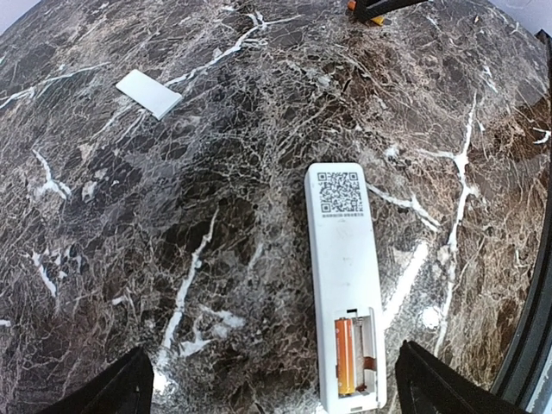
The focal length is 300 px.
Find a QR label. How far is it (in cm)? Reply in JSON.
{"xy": [340, 187], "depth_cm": 17.2}
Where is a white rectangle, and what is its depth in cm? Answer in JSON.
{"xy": [147, 90], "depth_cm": 21.2}
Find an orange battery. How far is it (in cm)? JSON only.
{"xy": [343, 325], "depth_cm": 14.8}
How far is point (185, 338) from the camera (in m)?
0.16
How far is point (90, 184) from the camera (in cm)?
18.9
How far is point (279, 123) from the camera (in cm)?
20.9
